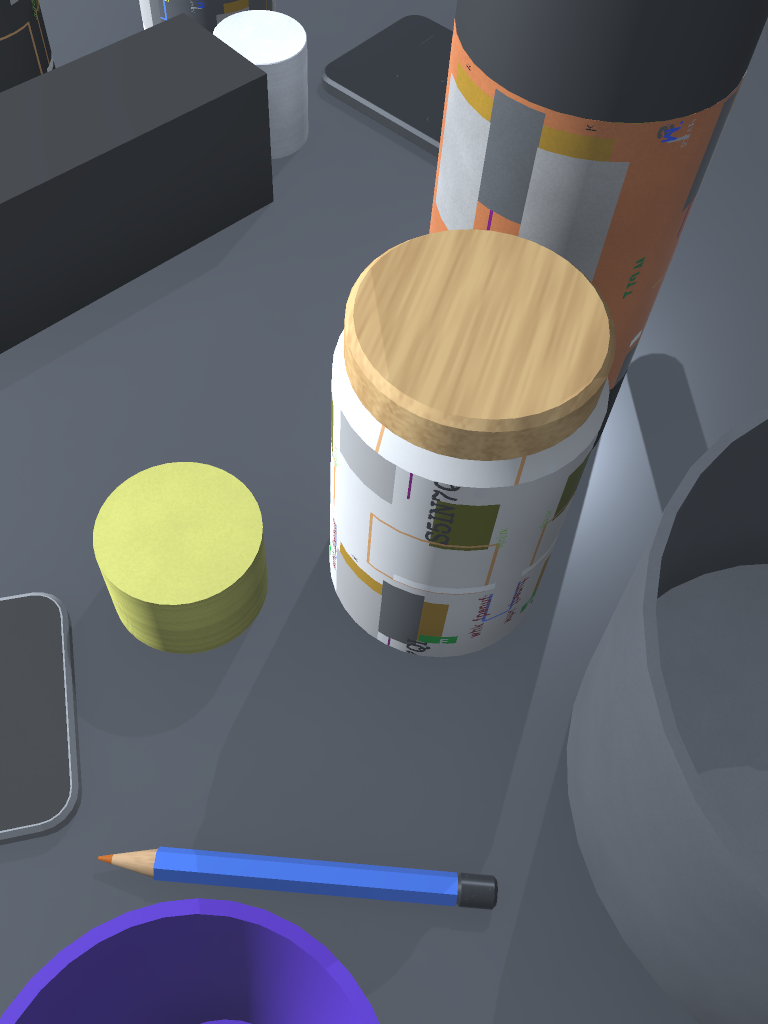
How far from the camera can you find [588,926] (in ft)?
0.906

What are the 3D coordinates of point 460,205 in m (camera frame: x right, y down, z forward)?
(0.022, -0.086, 0.275)

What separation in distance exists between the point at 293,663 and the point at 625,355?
14.7cm

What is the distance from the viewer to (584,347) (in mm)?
229

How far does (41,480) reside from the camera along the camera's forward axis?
1.138 ft

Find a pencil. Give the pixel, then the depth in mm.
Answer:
[311, 876], 271 mm

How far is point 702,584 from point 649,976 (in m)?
0.127

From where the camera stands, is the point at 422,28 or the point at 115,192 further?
the point at 422,28

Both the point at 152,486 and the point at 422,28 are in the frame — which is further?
the point at 422,28

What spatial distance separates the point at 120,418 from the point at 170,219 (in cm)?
9.0

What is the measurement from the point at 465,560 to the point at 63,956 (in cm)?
13.1

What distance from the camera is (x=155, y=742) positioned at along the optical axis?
0.298 meters

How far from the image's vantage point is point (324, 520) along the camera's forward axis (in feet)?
1.129

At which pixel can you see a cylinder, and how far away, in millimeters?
(183, 556), 294 millimeters

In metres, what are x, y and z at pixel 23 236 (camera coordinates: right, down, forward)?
(-0.129, -0.098, 0.349)

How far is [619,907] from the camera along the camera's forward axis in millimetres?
268

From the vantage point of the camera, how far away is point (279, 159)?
1.469ft

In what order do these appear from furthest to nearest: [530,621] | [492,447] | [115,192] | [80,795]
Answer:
[115,192] → [530,621] → [80,795] → [492,447]

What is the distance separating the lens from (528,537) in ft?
0.848
